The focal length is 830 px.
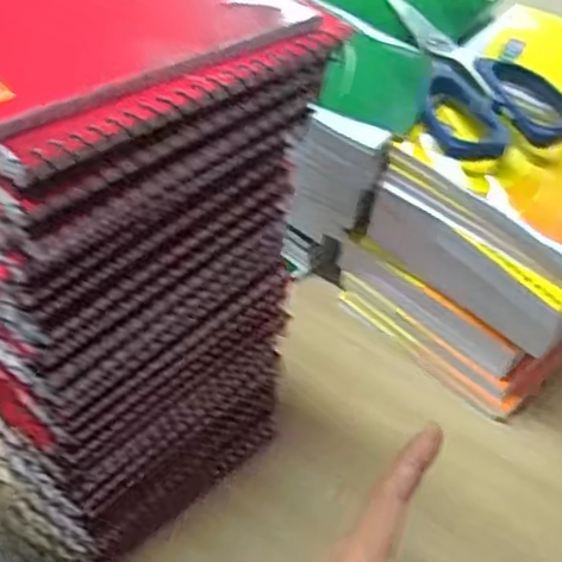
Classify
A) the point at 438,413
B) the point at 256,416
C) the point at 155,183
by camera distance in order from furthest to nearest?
the point at 438,413
the point at 256,416
the point at 155,183

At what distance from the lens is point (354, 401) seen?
1.673 feet

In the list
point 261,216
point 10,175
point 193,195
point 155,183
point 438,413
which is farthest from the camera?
point 438,413

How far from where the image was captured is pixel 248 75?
0.270 metres

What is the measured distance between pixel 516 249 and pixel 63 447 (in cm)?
25.3

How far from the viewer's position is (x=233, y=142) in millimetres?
285

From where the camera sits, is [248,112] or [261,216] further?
[261,216]

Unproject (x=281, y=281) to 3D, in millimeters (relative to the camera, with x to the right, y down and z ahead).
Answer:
(0, 0, 390)

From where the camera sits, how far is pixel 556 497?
465 mm

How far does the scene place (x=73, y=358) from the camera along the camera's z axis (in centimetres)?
29.7

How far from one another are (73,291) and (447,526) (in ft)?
0.914

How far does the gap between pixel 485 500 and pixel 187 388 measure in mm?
190

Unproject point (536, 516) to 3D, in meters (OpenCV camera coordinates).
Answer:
(0.141, 0.131, 0.459)

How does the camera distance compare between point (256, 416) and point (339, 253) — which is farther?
point (339, 253)

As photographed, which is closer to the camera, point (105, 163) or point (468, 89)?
point (105, 163)

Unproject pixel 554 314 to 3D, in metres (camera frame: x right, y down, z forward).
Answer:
(0.143, 0.018, 0.435)

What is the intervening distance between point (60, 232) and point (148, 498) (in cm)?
21.7

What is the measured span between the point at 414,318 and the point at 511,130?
0.449 feet

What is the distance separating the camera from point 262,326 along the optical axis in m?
0.405

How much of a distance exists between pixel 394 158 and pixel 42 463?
258mm

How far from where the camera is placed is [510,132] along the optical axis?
46.6cm

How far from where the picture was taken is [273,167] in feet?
1.098

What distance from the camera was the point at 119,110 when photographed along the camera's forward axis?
0.251m
